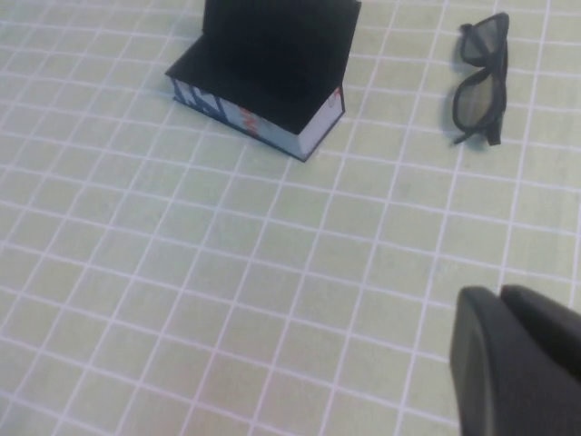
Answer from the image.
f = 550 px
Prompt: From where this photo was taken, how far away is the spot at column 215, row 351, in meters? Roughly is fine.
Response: It's about 0.42 m away.

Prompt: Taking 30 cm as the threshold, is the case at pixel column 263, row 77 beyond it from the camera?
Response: yes

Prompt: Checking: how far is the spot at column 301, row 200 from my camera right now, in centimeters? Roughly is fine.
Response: Roughly 48 cm.

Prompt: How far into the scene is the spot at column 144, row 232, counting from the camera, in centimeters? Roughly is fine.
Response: 49 cm.

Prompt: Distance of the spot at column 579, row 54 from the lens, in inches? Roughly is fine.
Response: About 20 in from the camera.

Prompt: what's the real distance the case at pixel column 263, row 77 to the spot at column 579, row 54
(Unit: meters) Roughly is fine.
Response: It comes to 0.29 m.

